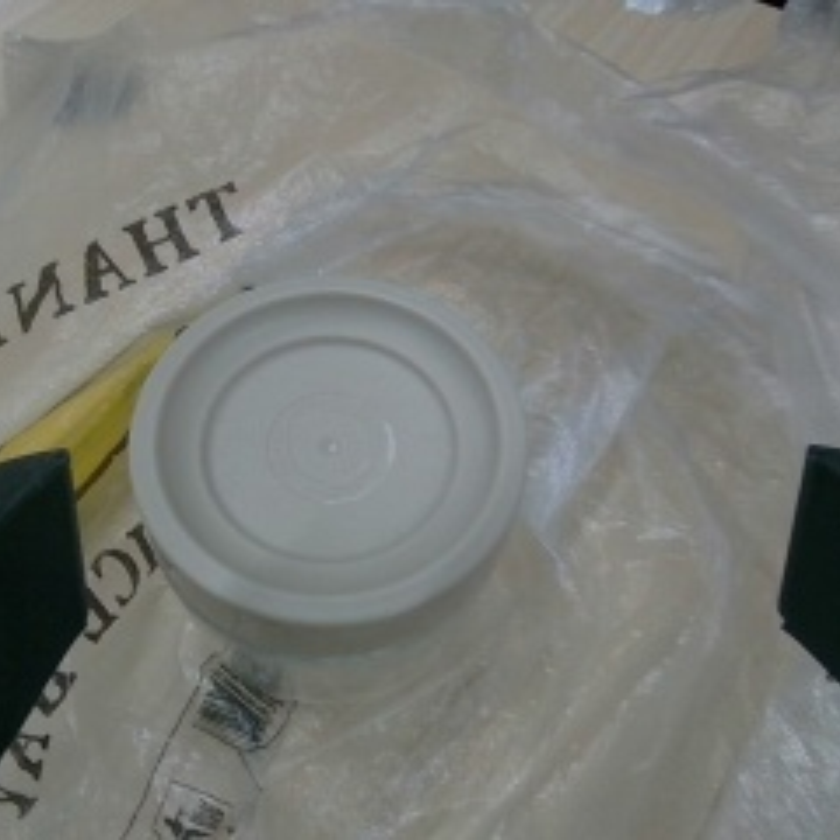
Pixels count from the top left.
depth reading for the bag at column 708, row 239 (centimetres) = 21.6
true width of the round white lid at column 327, row 446 (centimetres) = 7.5
depth to the round white lid at column 327, row 446 (centimetres) = 15.5
